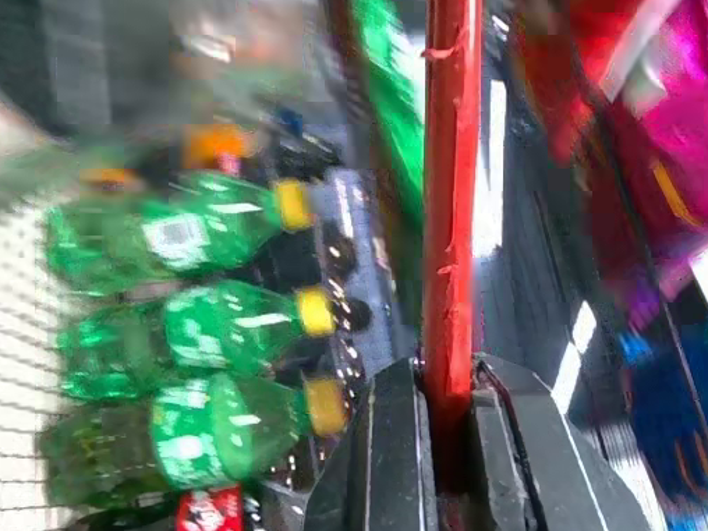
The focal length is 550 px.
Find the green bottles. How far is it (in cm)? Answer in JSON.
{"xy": [183, 340], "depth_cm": 30.0}
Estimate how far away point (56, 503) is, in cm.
26.7
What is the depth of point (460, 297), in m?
0.074
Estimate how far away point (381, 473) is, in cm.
6.5
